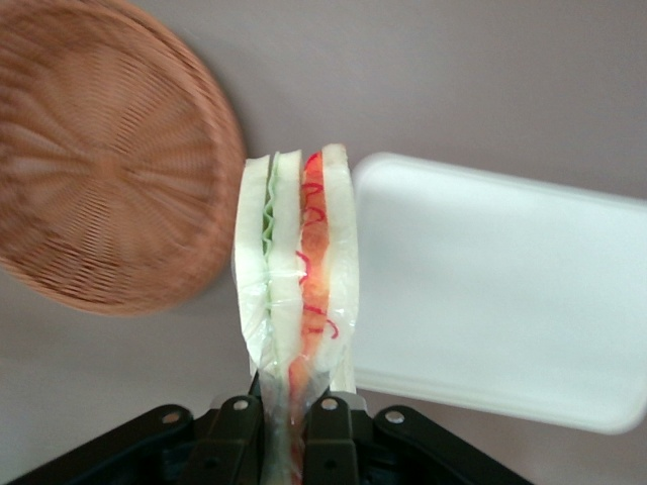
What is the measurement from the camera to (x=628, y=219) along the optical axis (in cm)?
38.9

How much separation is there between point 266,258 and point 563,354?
1.422 feet

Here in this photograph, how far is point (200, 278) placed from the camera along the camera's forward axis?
38.4cm

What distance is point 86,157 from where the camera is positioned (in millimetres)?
392

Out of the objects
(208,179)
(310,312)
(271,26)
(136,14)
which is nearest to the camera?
(310,312)

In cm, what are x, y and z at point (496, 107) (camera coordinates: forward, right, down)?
(36.7, 16.1, -13.2)

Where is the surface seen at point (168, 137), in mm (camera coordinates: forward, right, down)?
(381, -154, -107)

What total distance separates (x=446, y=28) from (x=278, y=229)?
0.310 metres

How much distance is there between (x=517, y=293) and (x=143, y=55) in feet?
1.433

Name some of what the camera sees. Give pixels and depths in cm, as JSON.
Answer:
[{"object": "sandwich", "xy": [295, 274], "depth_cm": 13.4}]

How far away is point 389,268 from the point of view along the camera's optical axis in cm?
42.0

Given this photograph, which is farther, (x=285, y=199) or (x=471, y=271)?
(x=471, y=271)

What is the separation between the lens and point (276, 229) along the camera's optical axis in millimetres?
140

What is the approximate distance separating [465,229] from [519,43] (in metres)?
0.176

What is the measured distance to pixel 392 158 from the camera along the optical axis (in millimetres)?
385

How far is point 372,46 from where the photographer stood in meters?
0.358

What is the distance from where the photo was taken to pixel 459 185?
38.9cm

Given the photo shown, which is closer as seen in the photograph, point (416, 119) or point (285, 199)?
point (285, 199)
